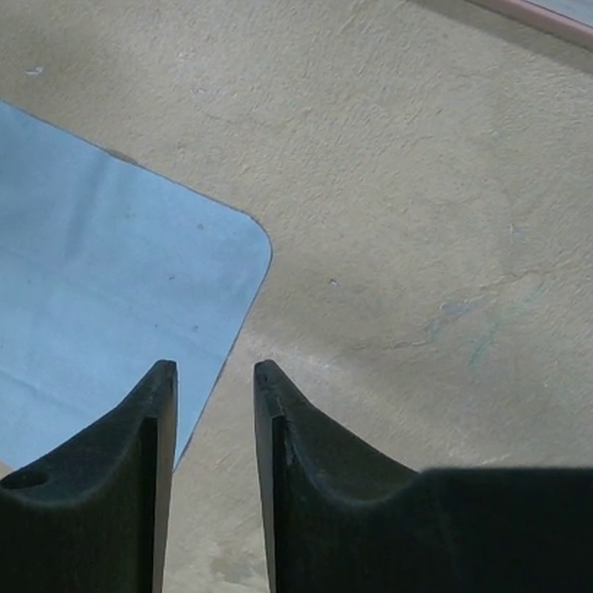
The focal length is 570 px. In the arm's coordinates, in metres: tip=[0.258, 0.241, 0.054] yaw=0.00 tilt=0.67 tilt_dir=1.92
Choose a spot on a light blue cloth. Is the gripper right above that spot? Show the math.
Light blue cloth: at (51, 268)
Where the gripper would land: (250, 325)
Offset right in the picture ≈ -0.073 m
Offset up in the picture ≈ 0.016 m
Picture right, in the arm's axes = (cos(yaw), sin(yaw)) = (cos(0.00), sin(0.00)) = (1.000, 0.000)
Picture up, in the arm's axes = (-sin(yaw), cos(yaw)) = (0.000, 1.000)
Move = offset right × picture right + offset up × picture up = -0.073 × (1.000, 0.000) + 0.016 × (0.000, 1.000) = (-0.073, 0.016) m
Goal = tip + move = (0.258, 0.241) + (-0.073, 0.016) = (0.185, 0.257) m
Length of the move = √((-0.073)² + 0.016²) = 0.075 m
Lined up (within 0.02 m)? 0.075 ≥ 0.02, so no
